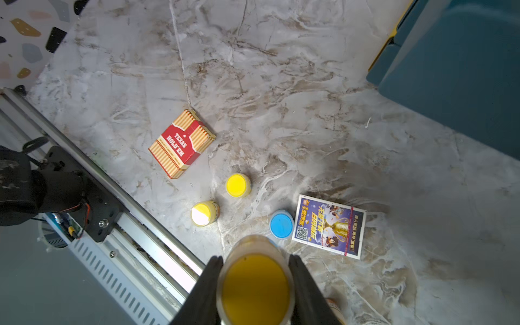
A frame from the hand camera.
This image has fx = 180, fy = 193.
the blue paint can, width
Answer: about 3 cm
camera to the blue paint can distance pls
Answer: about 24 cm
